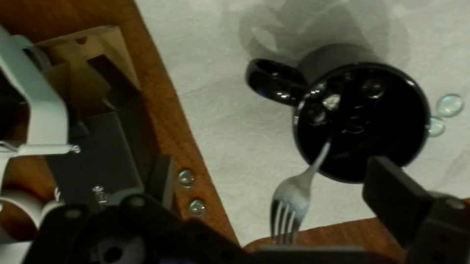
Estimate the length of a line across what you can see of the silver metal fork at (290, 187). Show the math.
Real size ≈ 2.1 cm
Edges: (279, 184), (311, 195)
Size in the image = sqrt((311 - 279)^2 + (195 - 184)^2) = 34 px
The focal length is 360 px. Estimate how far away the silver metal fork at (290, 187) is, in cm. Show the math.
Depth = focal length * real size / size in the image = 360 * 2.1 / 34 = 22.2 cm
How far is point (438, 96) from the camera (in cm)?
30.0
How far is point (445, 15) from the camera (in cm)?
27.9
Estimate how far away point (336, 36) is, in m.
0.30
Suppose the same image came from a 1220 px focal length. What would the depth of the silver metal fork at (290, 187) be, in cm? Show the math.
Depth = focal length * real size / size in the image = 1220 * 2.1 / 34 = 75.4 cm
